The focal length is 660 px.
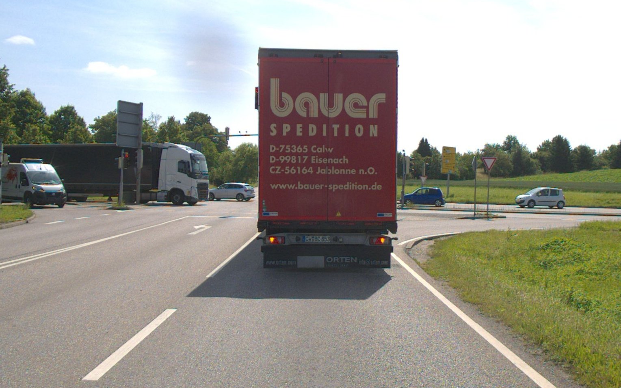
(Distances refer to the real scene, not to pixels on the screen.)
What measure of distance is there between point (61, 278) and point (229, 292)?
125 inches

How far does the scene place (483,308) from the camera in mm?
8582

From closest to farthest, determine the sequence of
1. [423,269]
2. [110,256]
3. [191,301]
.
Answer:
[191,301], [423,269], [110,256]

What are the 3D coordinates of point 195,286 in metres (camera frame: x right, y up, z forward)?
(-1.77, -1.36, 10.19)

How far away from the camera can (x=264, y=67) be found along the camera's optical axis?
39.3 ft

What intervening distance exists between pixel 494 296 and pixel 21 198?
3449cm

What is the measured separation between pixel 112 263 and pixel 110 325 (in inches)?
235

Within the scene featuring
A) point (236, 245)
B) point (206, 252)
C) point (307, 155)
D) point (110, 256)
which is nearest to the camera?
point (307, 155)

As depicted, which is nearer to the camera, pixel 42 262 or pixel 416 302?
pixel 416 302

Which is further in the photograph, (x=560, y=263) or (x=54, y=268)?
(x=560, y=263)

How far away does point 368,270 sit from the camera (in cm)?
1230

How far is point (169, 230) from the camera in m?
22.2

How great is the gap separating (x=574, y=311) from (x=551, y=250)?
9.18 m

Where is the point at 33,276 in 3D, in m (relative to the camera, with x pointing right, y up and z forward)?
(-4.61, -1.31, 11.07)

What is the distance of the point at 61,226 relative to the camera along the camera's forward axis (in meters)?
23.5

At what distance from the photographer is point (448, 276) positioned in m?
11.8

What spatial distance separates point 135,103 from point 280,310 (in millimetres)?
36744

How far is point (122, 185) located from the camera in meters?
38.8

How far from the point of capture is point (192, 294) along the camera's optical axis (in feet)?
31.3

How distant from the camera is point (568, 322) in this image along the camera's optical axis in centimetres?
748

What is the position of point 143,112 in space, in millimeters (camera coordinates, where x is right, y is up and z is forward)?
(-10850, 5050, 43083)

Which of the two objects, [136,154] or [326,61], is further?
[136,154]

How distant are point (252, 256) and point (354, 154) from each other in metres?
4.02
